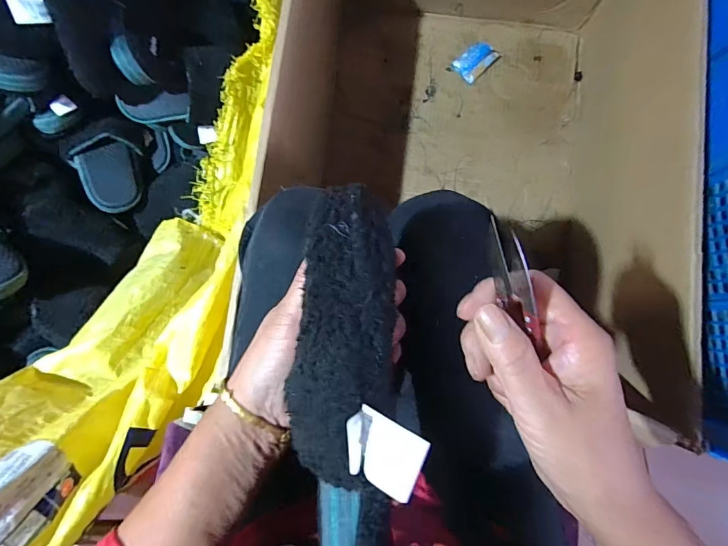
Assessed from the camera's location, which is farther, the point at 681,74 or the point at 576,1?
the point at 576,1

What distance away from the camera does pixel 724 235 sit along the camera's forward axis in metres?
0.505

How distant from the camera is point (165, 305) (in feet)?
1.902

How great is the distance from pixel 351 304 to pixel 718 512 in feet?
5.221

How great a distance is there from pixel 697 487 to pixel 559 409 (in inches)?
58.82

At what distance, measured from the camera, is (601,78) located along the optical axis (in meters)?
0.694

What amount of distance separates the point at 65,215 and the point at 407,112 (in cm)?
59.4

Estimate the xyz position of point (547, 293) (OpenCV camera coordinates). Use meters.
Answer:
(0.090, 0.010, 0.202)

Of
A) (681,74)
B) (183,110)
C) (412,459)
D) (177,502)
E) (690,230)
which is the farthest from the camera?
(183,110)

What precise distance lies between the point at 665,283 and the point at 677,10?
35.4 centimetres

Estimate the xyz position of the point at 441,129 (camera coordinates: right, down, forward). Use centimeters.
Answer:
(14.6, -27.1, 76.4)

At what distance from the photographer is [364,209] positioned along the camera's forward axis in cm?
20.3

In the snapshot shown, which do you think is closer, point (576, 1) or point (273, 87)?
point (273, 87)

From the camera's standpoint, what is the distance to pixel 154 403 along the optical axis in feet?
1.582

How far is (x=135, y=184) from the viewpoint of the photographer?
2.098ft

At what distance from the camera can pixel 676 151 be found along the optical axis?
0.481 metres

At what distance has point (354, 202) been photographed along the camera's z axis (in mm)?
204

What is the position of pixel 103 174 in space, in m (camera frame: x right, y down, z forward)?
(-0.401, -0.152, 0.624)

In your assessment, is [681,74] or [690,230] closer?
[690,230]

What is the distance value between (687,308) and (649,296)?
5.7cm

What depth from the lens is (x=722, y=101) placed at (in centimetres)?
49.6

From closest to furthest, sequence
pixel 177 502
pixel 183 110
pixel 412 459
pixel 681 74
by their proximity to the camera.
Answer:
pixel 412 459, pixel 177 502, pixel 681 74, pixel 183 110

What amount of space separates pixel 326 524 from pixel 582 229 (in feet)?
2.120
